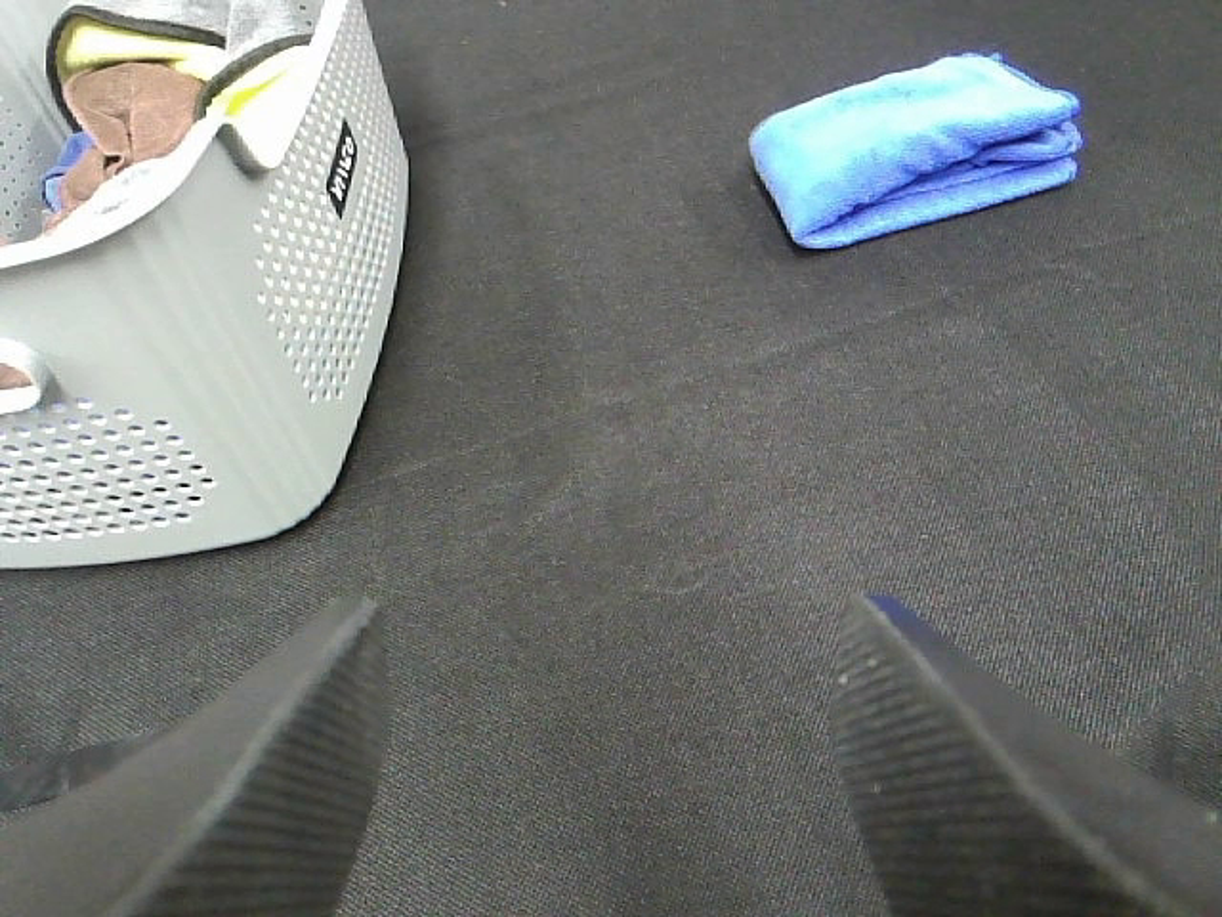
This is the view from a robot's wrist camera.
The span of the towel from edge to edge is 8.6 centimeters.
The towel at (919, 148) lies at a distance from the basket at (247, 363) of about 36.1 centimeters.
